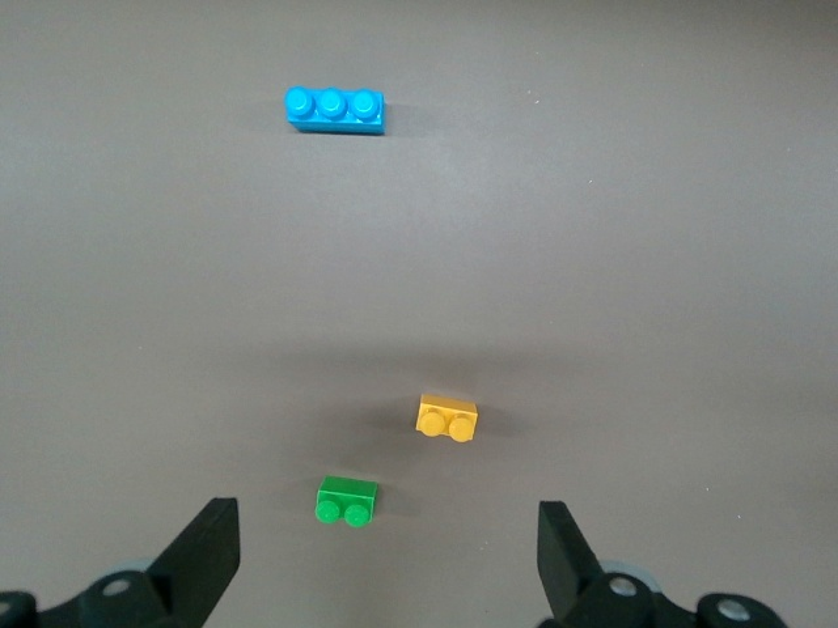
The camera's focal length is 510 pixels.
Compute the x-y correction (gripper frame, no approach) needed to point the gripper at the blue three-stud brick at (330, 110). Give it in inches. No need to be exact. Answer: 3 inches to the left / 9 inches up
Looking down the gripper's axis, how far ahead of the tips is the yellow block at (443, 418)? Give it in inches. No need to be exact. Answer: approx. 15 inches
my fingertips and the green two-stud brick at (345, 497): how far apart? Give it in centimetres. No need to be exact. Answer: approx. 42 centimetres
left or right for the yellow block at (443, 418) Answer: right
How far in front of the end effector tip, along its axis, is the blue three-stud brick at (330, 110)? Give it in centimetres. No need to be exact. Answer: approx. 35 centimetres
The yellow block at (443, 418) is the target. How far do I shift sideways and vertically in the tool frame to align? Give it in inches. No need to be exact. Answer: 1 inch to the right / 3 inches down
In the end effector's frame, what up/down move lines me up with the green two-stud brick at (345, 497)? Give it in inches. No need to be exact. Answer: 7 inches down
